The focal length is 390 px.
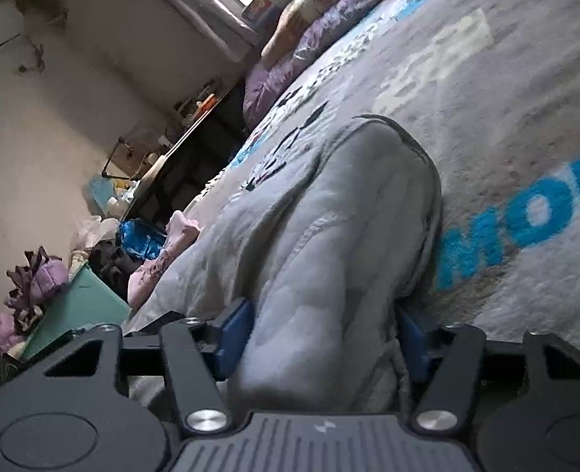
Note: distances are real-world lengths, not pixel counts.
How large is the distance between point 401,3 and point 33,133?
1.930m

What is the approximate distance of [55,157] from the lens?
1.795 metres

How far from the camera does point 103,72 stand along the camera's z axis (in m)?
2.114

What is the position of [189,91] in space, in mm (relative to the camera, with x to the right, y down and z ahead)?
(-588, -816, 2115)

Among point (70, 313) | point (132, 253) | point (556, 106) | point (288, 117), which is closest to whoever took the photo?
point (556, 106)

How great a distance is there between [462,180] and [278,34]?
1442mm

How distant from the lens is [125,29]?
75.03 inches

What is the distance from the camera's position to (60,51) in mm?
1961

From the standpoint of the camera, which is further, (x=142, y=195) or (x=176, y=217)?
(x=142, y=195)

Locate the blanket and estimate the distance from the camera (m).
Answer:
(563, 96), 0.138 m

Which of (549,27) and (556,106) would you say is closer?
(556,106)

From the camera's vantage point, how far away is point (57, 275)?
3.915 feet

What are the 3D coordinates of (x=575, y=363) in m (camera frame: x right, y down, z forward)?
(0.058, 0.027, 0.062)

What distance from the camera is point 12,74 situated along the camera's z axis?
1736 mm

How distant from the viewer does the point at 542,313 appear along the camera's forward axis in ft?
0.317

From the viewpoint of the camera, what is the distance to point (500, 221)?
0.133m

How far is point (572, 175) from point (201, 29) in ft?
6.241

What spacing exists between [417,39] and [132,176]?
1858 millimetres
